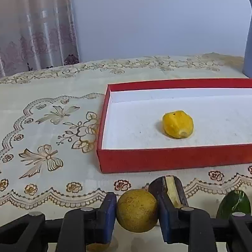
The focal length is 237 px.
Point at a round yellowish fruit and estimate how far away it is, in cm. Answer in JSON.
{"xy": [137, 211], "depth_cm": 13.1}
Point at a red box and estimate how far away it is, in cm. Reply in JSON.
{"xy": [211, 157], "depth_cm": 25.6}
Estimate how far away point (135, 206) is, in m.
0.13
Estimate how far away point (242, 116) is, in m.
0.35
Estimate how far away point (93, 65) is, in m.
0.61
